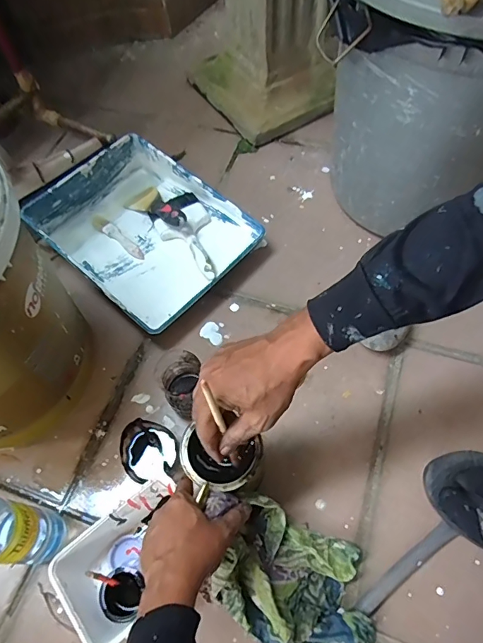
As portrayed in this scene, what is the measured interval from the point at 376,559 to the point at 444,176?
0.528 m

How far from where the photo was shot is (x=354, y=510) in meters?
0.599

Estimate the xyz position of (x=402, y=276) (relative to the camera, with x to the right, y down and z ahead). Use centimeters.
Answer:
(13.1, -3.7, 36.1)

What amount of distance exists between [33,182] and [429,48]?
71.1cm

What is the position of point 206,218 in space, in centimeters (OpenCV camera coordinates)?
(-6.4, -18.8, 80.8)

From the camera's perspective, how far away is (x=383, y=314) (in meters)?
0.375

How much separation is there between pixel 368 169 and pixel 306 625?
2.078ft

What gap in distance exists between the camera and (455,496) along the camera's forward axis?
560mm

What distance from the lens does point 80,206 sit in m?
0.869

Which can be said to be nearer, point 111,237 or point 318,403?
point 318,403

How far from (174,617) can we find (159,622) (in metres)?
0.012

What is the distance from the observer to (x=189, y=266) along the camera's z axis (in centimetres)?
75.3

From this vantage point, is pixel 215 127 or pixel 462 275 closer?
pixel 462 275

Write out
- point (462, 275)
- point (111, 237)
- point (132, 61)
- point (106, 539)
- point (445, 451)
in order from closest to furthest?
point (462, 275)
point (106, 539)
point (445, 451)
point (111, 237)
point (132, 61)

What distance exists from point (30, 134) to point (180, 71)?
1.273 feet

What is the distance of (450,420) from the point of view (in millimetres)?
641

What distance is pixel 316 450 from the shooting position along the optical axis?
0.637 metres

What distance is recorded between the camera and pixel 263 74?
0.901 m

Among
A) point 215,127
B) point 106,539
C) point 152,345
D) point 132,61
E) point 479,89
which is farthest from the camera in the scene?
point 132,61

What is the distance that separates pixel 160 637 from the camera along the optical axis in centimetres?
34.3

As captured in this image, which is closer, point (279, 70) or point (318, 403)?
point (318, 403)

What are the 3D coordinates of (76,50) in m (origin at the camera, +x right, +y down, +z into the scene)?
(-0.423, -0.696, 1.134)

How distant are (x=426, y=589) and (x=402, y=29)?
25.99 inches
